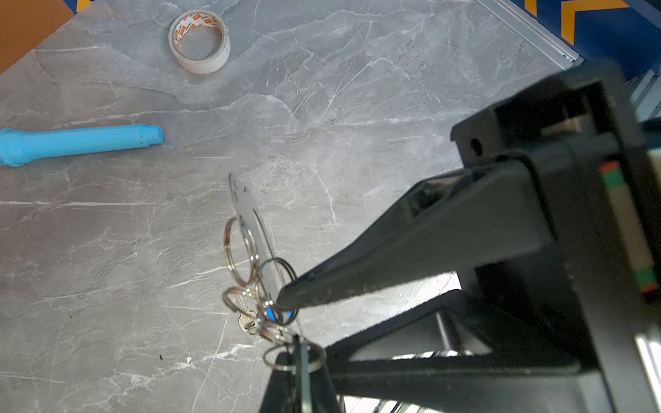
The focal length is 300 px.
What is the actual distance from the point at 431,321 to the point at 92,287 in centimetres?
45.0

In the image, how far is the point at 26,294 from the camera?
1.216ft

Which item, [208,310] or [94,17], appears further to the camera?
[94,17]

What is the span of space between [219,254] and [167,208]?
0.328 ft

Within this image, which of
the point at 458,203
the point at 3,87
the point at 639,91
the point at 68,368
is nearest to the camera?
the point at 458,203

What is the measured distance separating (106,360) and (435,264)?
1.522 feet

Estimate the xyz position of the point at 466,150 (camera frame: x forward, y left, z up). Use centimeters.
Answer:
(13.2, -5.6, 2.2)

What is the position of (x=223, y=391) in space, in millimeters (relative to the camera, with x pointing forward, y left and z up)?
(385, 141, -224)

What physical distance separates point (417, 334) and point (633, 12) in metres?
0.682

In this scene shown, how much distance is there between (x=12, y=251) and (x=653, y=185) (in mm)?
601

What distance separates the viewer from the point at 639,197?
0.261 ft

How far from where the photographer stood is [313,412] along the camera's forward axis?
0.071 meters

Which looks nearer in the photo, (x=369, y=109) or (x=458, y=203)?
(x=458, y=203)

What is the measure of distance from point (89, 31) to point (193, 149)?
0.265m

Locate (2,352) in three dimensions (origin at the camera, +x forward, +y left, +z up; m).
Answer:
(0.356, 0.429, -0.179)

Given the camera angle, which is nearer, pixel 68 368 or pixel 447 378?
pixel 447 378

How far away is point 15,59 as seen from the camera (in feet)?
1.379

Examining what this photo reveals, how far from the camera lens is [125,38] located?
453mm

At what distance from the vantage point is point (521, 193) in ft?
0.257

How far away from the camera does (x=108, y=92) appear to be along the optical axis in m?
0.433

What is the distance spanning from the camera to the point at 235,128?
45.0cm

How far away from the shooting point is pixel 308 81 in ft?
1.575

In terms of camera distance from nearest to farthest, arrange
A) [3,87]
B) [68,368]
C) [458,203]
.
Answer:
[458,203] → [68,368] → [3,87]
